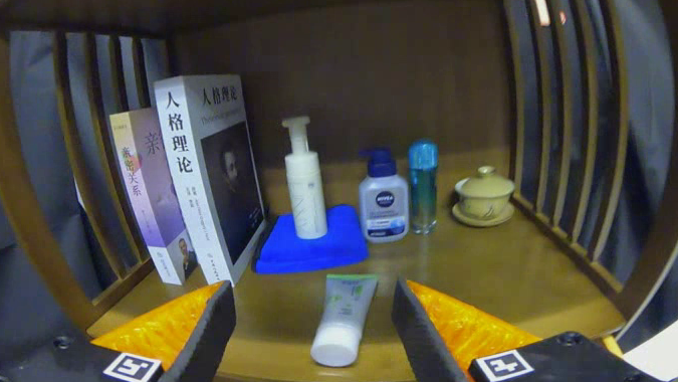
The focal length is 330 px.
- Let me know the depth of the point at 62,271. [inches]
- Looks like 9.1 in.
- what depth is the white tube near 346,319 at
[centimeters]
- It's 25.2 cm away.
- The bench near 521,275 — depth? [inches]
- It's about 12.1 in away.
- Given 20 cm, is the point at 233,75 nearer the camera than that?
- no
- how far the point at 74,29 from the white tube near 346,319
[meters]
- Just about 0.437 m.
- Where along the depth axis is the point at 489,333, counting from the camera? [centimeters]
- Estimated at 9.7 cm.
